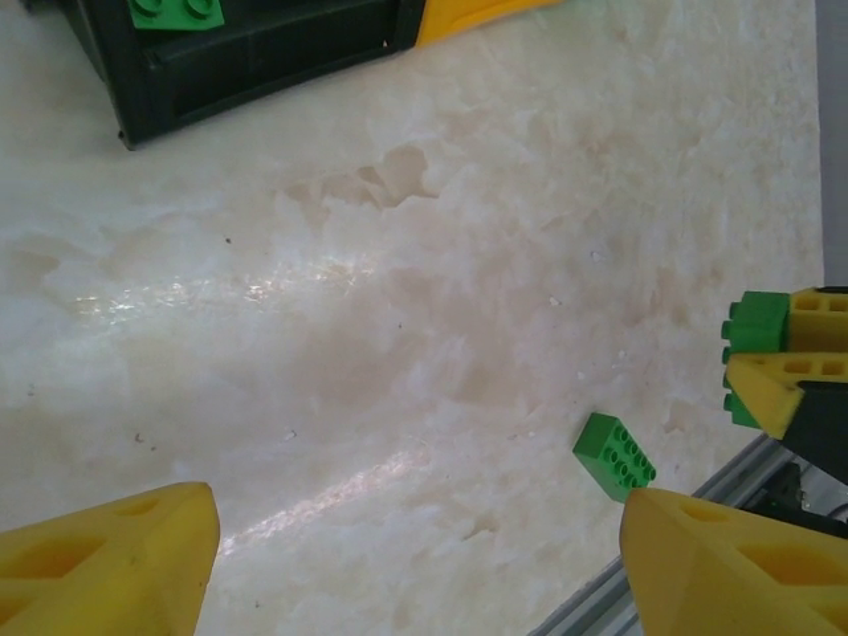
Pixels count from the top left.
Estimate depth: the black bin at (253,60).
16.5 centimetres
In the wrist camera image, what side-to-side and up-down translation aligns the tool tip with the black bin?
5.3 centimetres to the left, 7.5 centimetres up
The loose brick, left of the hand or right of it?
right
What is the distance between the camera and the loose brick?
32.9 centimetres
